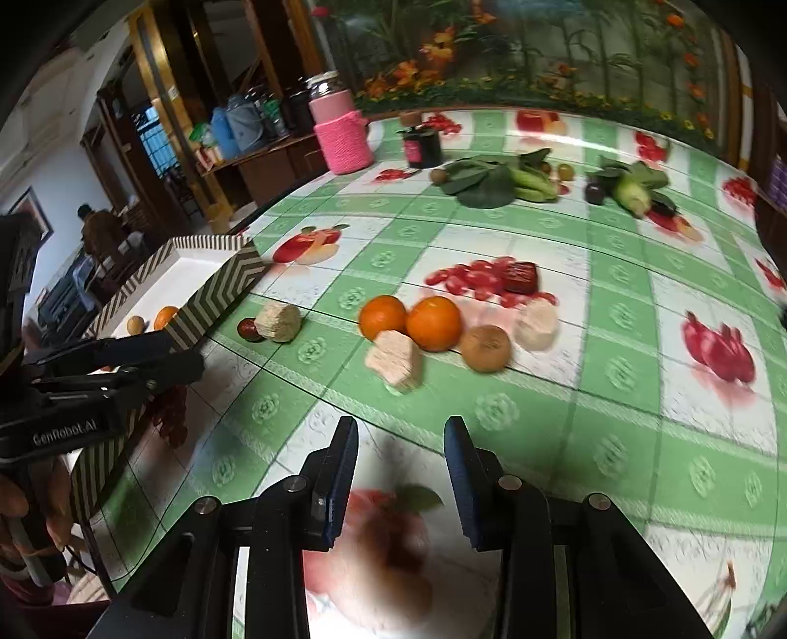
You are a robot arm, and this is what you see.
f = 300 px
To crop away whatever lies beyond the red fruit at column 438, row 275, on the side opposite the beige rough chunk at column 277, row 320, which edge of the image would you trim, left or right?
Right

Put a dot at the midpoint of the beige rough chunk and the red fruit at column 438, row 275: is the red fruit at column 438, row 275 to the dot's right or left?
Right

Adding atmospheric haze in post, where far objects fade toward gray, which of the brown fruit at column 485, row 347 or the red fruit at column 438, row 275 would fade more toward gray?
The red fruit

